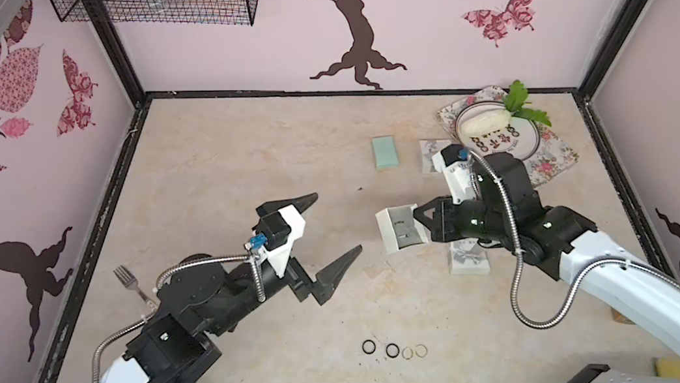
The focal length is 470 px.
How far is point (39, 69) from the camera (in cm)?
87.3
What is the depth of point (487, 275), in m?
0.909
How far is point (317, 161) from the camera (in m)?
1.096
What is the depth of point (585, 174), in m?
1.074
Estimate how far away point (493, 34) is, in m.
1.172
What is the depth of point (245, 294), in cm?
57.0
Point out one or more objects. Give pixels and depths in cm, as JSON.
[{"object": "mint green box lid", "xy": [385, 155], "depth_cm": 107.4}, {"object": "white toy radish", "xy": [514, 99], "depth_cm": 116.8}]
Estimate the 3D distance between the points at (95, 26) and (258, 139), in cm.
43.9
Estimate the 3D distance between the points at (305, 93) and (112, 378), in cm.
82.3
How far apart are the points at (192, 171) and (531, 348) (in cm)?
78.4
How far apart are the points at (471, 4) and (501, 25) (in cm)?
11.2
